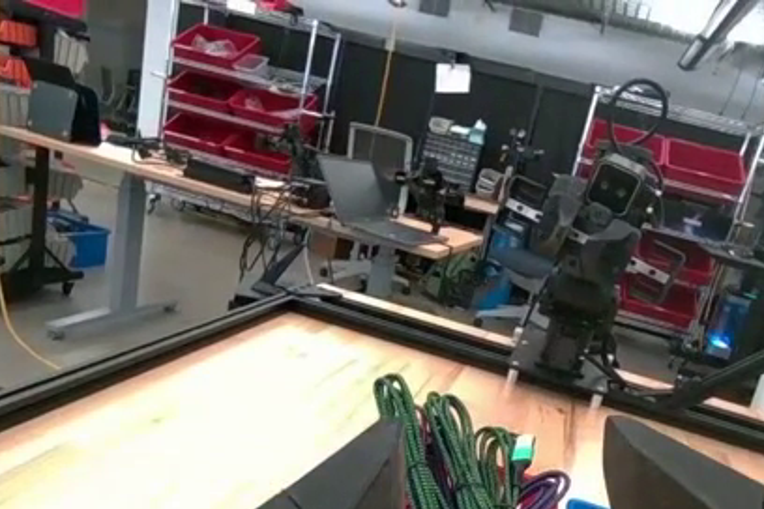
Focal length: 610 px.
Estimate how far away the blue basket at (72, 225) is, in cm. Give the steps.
Real size ≈ 27.8 cm
Edge pixels: (74, 268), (80, 216)
Size in the image = √((80 − 74)² + (268 − 216)²) = 52 px
Depth = focal length × real size ÷ size in the image = 610 × 27.8 ÷ 52 = 326.1 cm
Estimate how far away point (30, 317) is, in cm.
267.3
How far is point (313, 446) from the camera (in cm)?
49.8
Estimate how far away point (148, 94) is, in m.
4.751
